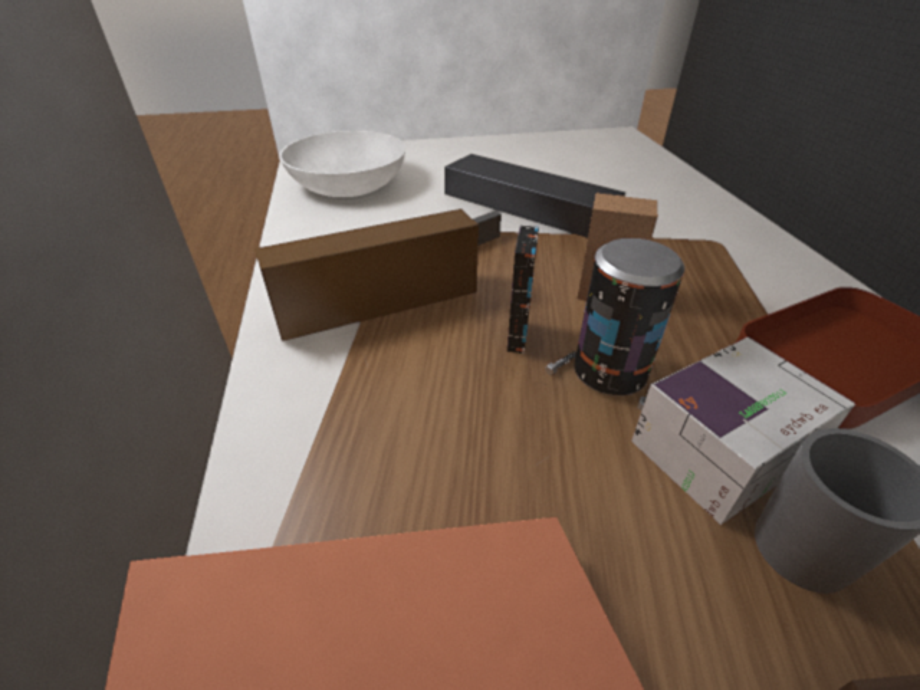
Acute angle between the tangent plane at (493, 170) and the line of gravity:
90°
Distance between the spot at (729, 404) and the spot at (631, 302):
0.096 m
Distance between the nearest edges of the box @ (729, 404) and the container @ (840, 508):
0.006 m
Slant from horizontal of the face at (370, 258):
90°
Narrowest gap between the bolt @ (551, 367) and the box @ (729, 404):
0.090 m
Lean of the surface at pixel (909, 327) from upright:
0°
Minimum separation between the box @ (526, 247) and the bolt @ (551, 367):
0.028 m
